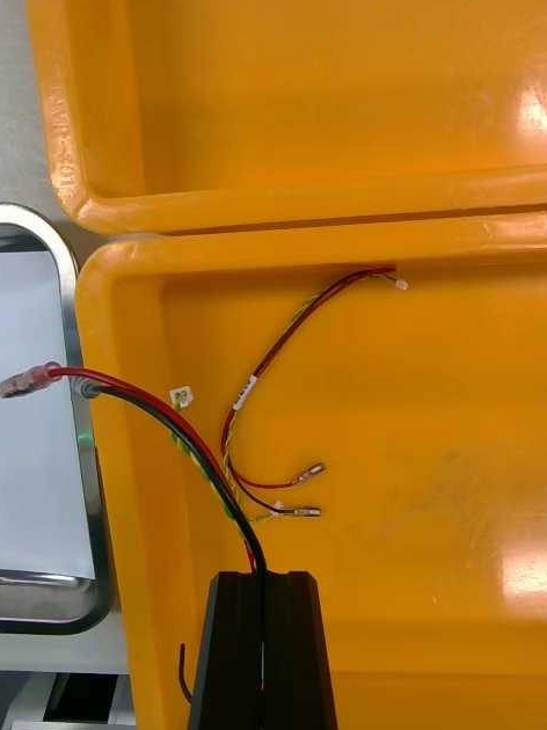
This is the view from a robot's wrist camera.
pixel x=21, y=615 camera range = 11.1 in.
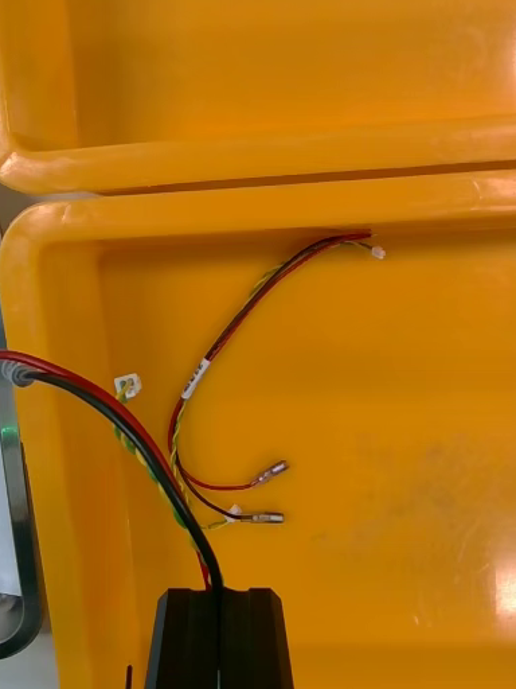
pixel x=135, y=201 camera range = 7.5 in.
